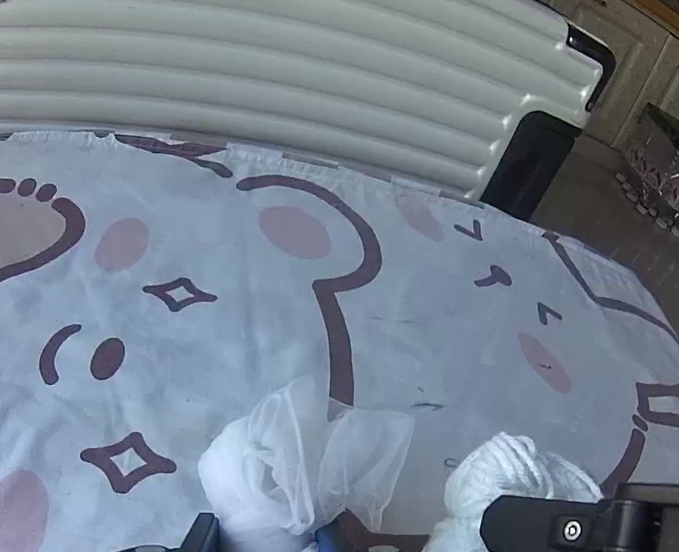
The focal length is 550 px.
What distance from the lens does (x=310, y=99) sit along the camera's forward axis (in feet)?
1.256

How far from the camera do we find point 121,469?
19.0cm

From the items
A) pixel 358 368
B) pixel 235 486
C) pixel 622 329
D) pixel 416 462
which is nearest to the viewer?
pixel 235 486

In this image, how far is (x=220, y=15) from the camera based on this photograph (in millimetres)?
332

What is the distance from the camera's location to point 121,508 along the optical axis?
17.7cm

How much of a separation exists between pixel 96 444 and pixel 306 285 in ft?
0.493

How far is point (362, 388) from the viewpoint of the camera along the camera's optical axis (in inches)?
10.32

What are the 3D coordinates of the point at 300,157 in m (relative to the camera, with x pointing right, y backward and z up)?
(-0.026, -0.392, 0.087)

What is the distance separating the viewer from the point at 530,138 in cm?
41.9

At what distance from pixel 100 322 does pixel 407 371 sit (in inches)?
6.15

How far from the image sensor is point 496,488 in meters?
0.160

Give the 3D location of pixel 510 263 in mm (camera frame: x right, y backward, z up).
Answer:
(128, -399, 13)

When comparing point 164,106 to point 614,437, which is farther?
point 164,106

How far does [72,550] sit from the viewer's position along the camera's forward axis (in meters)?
0.159

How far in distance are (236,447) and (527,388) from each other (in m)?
0.215

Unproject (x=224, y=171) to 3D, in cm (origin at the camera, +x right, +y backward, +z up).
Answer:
(-7.5, -36.2, 7.3)

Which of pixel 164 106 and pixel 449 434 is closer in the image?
pixel 449 434

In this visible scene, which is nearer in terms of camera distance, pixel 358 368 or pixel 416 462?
pixel 416 462

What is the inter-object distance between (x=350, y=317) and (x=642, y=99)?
4.493ft

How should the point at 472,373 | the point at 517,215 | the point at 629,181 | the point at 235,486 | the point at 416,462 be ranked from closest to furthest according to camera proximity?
the point at 235,486
the point at 416,462
the point at 472,373
the point at 517,215
the point at 629,181

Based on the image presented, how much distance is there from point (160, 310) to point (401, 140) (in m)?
0.238

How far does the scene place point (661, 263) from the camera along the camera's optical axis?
105.9 cm

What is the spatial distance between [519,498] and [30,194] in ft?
1.035
